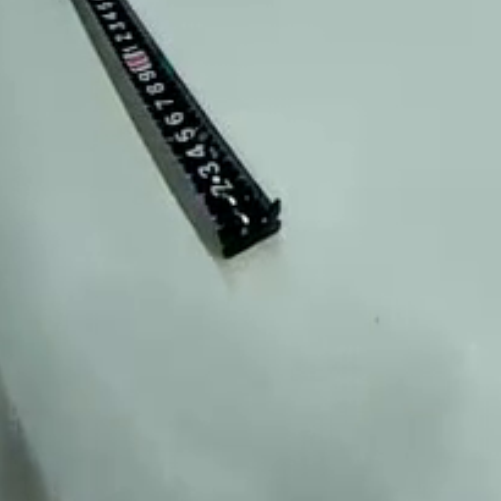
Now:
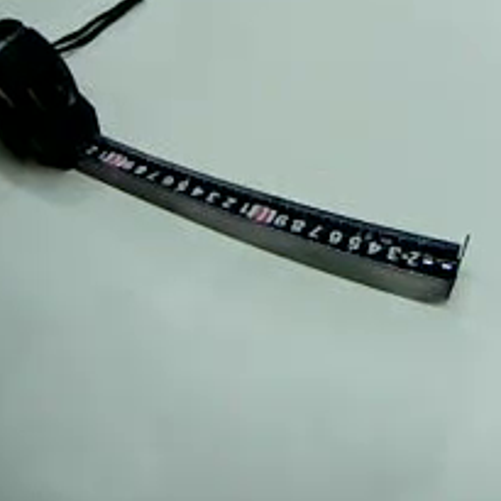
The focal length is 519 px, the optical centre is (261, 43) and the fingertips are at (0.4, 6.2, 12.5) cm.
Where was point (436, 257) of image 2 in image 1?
[241, 203]
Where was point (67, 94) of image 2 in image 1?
out of view
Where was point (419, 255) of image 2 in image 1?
[229, 187]
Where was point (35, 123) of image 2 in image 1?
out of view
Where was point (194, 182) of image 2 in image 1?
[116, 6]
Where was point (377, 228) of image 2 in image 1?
[215, 134]
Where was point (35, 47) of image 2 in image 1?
out of view
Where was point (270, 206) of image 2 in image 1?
[150, 58]
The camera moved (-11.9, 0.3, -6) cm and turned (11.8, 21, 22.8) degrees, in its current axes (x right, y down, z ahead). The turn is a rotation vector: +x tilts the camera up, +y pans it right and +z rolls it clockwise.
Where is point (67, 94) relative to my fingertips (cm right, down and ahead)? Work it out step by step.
Match in image 1: out of view, so can't triangulate
Estimated depth ≈ 29.8 cm
Right of the camera ≈ -11.8 cm
Down from the camera ≈ 3.1 cm
Offset = (right, down, depth) − fingertips = (-11.8, 3.1, 29.8) − (0.4, 6.2, 12.5) = (-12.2, -3.1, 17.3) cm
Between the fingers? no
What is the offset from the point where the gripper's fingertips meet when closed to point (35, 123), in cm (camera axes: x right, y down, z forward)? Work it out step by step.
Match in image 1: out of view, so can't triangulate
Estimated depth ≈ 28.9 cm
Right of the camera ≈ -13.6 cm
Down from the camera ≈ 4.8 cm
Offset = (right, down, depth) − fingertips = (-13.6, 4.8, 28.9) − (0.4, 6.2, 12.5) = (-14.0, -1.4, 16.4) cm
Between the fingers? no
